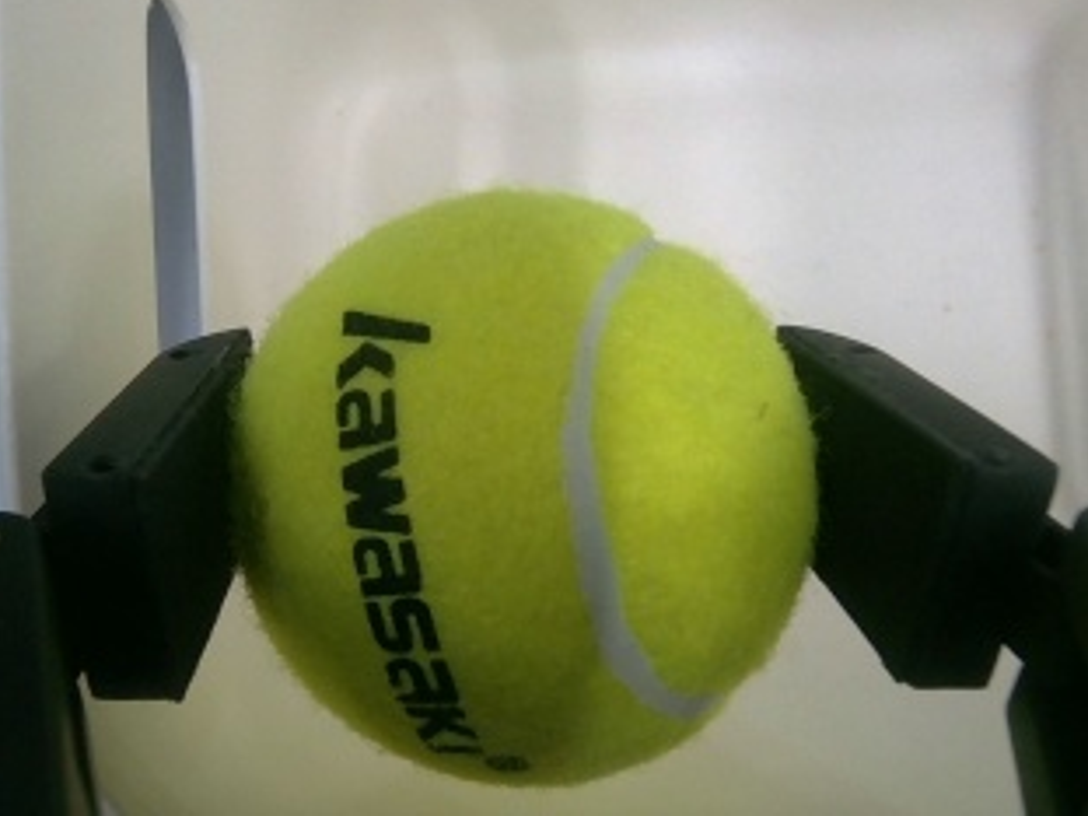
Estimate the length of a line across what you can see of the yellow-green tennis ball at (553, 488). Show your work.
Real size: about 6.2 cm
Opposite edges: (246, 488), (813, 488)
Apparent size = 813 - 246 = 567 px
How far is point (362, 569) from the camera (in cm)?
7.4
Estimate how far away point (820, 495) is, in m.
0.09
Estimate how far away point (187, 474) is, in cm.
7.8
